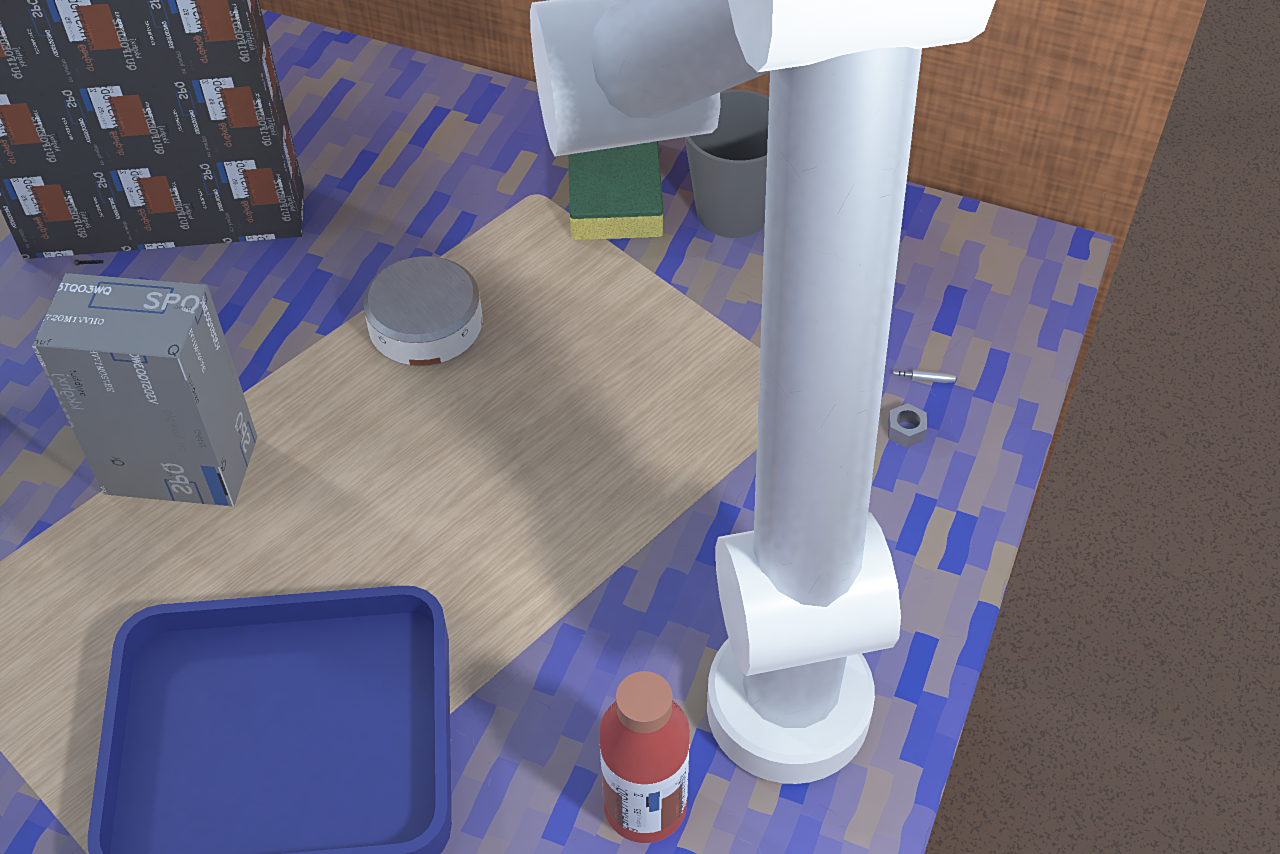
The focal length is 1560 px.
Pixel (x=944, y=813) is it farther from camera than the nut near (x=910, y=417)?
yes
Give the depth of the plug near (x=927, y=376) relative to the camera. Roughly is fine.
about 1.13 m
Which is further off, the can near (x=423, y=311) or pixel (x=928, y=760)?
the can near (x=423, y=311)
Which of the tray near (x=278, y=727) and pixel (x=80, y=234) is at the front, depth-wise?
the tray near (x=278, y=727)
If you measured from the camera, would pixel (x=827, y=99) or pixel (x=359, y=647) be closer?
pixel (x=827, y=99)
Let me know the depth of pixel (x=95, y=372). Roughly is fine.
about 0.97 m
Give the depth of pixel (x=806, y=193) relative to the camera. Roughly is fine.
about 0.63 m
